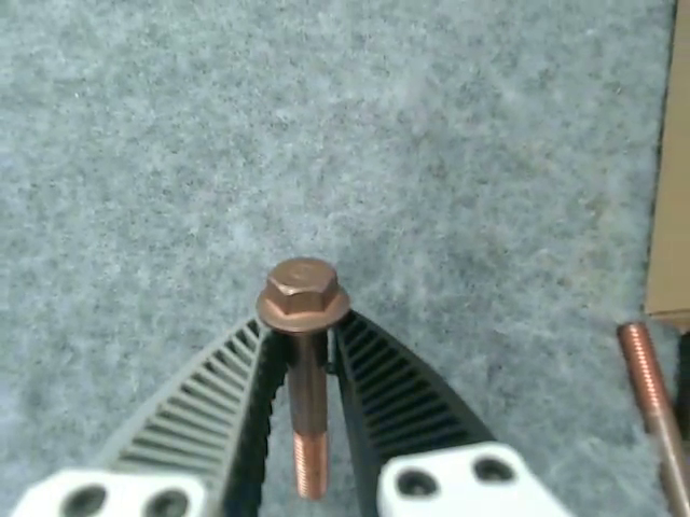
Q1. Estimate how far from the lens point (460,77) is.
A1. Around 6.8in

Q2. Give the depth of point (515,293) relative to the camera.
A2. Around 6.2in

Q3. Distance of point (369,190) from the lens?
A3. Around 6.4in

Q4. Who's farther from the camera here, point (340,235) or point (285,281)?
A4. Point (340,235)

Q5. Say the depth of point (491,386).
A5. Around 5.9in

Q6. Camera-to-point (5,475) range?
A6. Around 5.3in

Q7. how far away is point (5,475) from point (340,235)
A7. Around 4.6in

